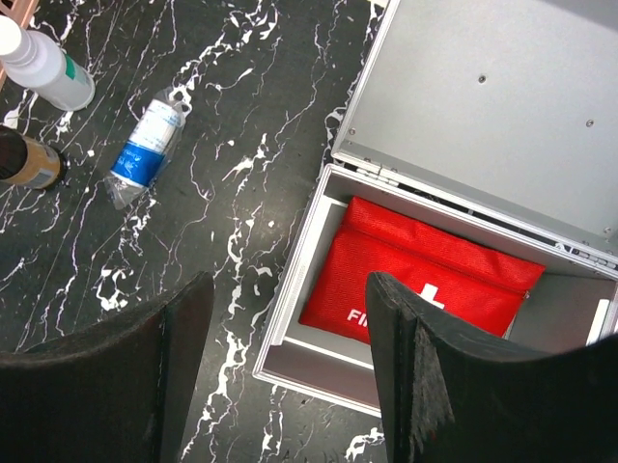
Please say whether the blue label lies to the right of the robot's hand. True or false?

false

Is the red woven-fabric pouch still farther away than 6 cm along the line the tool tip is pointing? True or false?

true

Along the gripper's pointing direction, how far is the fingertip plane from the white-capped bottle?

21.1 cm

